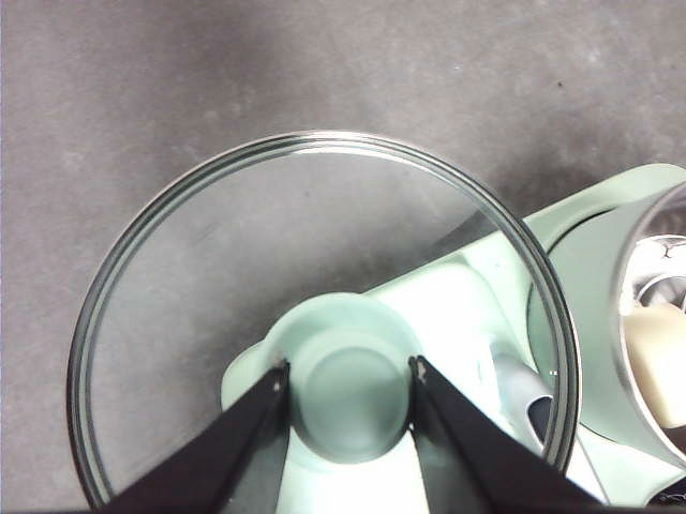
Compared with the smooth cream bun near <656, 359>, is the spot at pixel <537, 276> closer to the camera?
yes

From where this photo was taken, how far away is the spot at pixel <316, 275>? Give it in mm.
about 360 millimeters

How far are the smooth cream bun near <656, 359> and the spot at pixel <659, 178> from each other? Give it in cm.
about 15.3 centimeters

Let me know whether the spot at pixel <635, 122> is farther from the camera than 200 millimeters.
yes

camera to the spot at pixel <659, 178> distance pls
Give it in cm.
about 34.0 centimeters

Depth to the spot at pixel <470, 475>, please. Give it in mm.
about 76 millimeters

